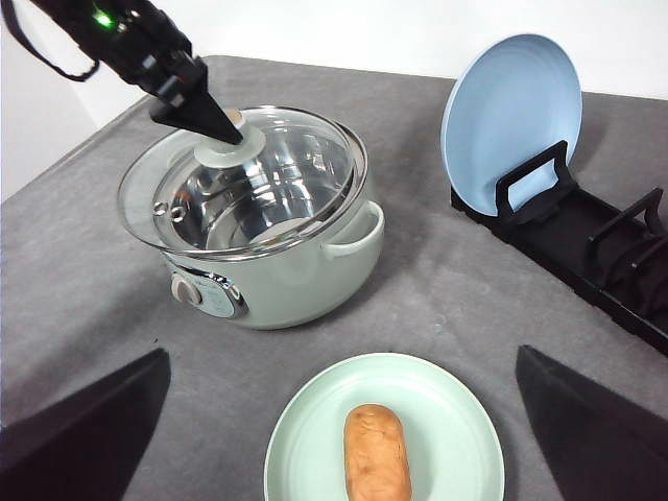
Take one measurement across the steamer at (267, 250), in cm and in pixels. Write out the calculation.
Real span ≈ 20.2 cm
Endpoints: (230, 145), (293, 325)
Span in the image = √((293 − 230)² + (325 − 145)²) = 191 px
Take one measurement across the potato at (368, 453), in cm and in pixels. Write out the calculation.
Real span ≈ 4.8 cm
Endpoints: (345, 455), (405, 451)
Span in the image = √((405 − 345)² + (455 − 451)²) = 60 px
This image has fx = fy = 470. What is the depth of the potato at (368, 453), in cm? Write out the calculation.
Depth = focal length × real span ÷ span in the image = 470 × 4.8 ÷ 60 = 37.6 cm
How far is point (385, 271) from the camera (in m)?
0.565
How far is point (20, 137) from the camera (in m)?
1.396
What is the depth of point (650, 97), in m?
0.691
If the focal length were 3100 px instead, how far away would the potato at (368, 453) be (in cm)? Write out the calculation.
Depth = focal length × real span ÷ span in the image = 3100 × 4.8 ÷ 60 = 248.0 cm
